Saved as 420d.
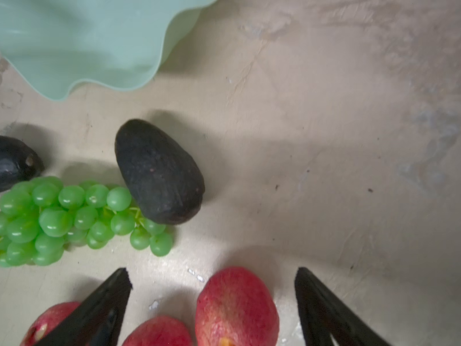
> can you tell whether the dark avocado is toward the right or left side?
left
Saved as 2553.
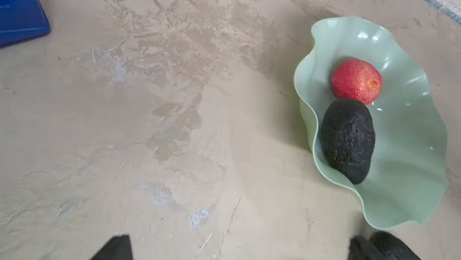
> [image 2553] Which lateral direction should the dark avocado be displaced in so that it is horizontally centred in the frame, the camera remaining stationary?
left
